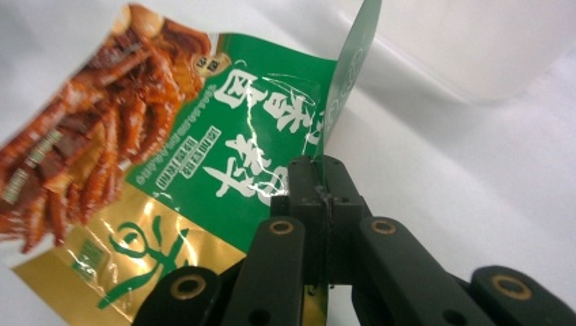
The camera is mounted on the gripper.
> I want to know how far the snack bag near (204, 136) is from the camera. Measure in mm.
146 millimeters
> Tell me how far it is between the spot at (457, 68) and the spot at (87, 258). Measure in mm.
207 millimeters
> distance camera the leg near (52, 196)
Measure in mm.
not in frame
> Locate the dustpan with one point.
not found
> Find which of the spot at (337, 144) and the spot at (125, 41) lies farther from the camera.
the spot at (125, 41)
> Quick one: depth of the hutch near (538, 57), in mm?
hutch not found
